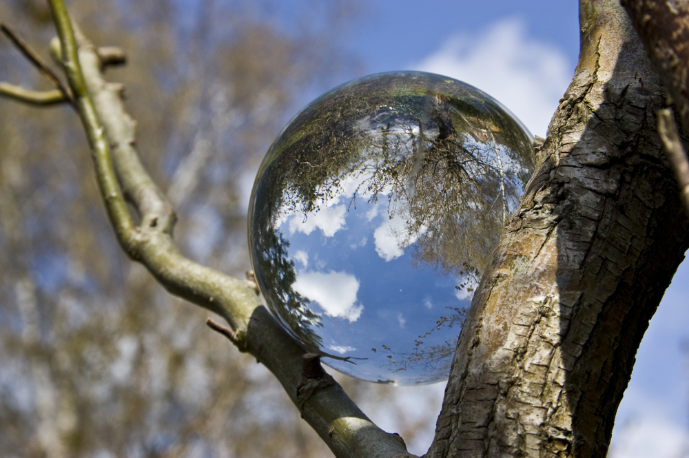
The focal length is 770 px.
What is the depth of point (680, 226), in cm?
21.2
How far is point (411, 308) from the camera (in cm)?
24.1
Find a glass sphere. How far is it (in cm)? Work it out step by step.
Pixel: (386, 220)
Edge pixels: (326, 363), (444, 77)
Size in pixels = √((444 − 326)² + (363 − 77)²) = 309 px
True size ≈ 9.8 cm
Distance = focal length × true size ÷ size in pixels = 770 × 9.8 ÷ 309 = 24.4 cm
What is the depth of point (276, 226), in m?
0.252
